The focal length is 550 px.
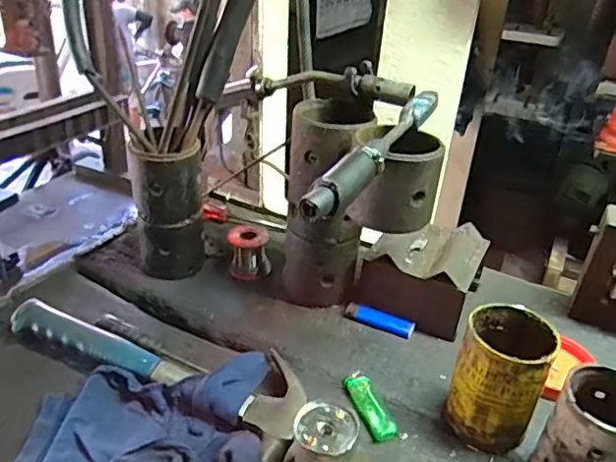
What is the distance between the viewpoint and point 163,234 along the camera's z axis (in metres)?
0.67

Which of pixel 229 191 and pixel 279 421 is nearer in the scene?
pixel 279 421

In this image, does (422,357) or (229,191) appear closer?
(422,357)

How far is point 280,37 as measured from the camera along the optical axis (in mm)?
714

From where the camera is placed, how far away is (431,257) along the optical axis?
0.64 metres

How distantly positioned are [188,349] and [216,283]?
126 mm

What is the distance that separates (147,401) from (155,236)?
21.0cm

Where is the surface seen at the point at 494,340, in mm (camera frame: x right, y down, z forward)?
(177, 104, 524)

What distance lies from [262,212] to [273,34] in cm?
26.5

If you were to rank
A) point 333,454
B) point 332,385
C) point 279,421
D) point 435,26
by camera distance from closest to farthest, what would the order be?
point 333,454 < point 279,421 < point 332,385 < point 435,26

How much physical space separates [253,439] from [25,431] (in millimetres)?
216

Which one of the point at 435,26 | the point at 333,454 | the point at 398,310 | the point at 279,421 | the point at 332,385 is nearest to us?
the point at 333,454

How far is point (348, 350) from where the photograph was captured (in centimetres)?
61.0

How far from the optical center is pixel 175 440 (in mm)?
489

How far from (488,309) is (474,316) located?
0.02m

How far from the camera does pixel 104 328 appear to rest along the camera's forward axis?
0.59 meters

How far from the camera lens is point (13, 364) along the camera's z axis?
578 mm

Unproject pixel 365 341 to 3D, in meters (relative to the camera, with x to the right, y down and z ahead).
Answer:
(0.065, 0.125, 0.622)

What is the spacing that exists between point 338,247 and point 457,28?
0.38 m

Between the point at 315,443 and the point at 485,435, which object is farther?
the point at 485,435

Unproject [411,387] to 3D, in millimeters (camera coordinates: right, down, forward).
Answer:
(106, 161, 565)

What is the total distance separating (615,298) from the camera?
631 mm

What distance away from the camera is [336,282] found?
0.66 meters
